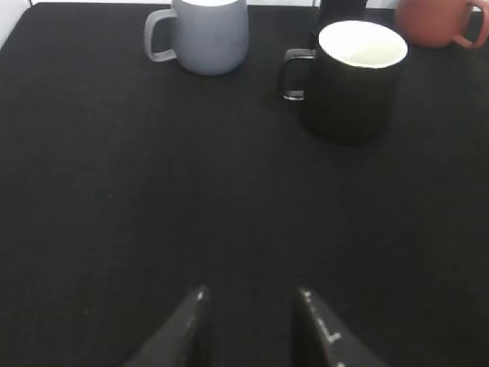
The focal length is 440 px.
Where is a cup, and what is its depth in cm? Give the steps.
Pixel: (348, 92)
Edges: (322, 138), (354, 21)
Size in pixels = sqrt((354 - 322)^2 + (138 - 21)^2) = 121 px
Actual size ≈ 11.4 cm
Distance from the camera = focal length * actual size / size in pixels = 440 * 11.4 / 121 = 41.5 cm
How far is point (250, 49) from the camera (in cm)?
54.4
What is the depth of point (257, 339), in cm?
29.4
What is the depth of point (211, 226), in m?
0.356
